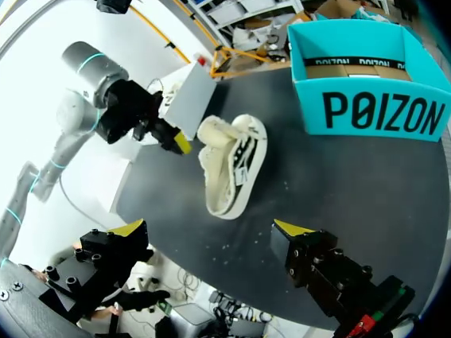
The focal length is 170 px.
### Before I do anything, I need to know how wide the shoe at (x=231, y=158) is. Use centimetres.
About 13.3 cm across.

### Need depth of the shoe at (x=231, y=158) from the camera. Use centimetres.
Looks like 32.6 cm.

